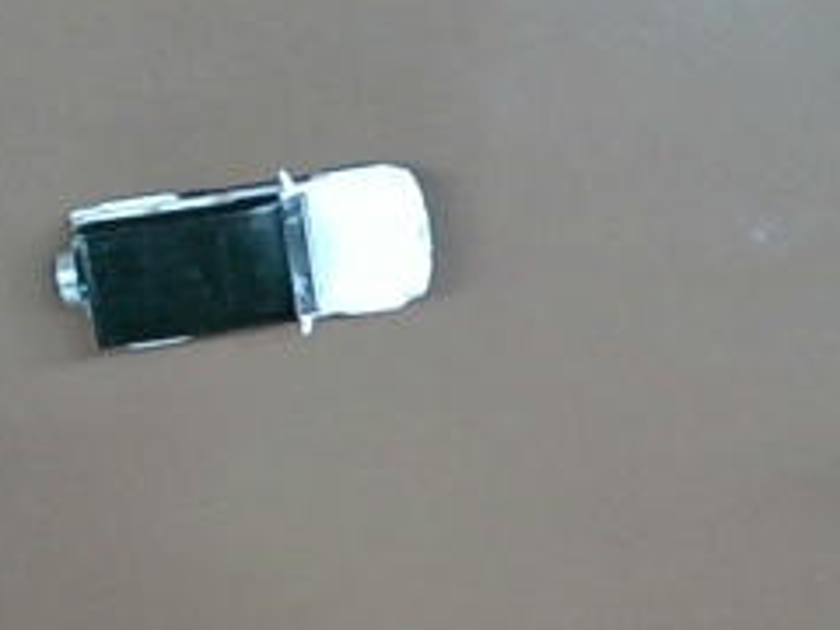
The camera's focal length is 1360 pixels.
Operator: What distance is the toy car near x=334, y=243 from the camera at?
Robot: About 48.8 cm from the camera.
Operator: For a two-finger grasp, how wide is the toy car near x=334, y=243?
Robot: Somewhere near 4.7 cm.
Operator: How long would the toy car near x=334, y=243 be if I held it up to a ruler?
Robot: 13.4 cm.
